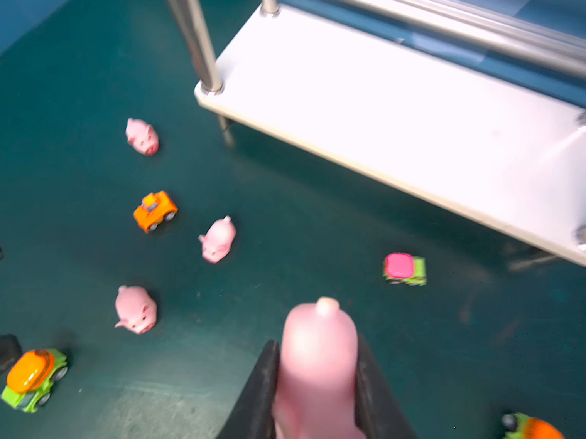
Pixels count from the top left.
> The point at [585, 242] nearer to the lens than the point at [451, 15]? Reply YES or NO.
YES
> Going by depth from the camera, is the point at [479, 10] the nearer one relative to the point at [494, 365]? Reply YES or NO.
NO
> Compute the depth of the point at [361, 65] in camera coordinates. No need to be exact. Spell it out.
Thirty-five centimetres
> How far does the camera sit from the point at [260, 207]? No need to be exact. Spell it out.
Thirty-five centimetres
> Depth to the point at [347, 260], please. No need to be exact. Spell it out.
Thirty-three centimetres
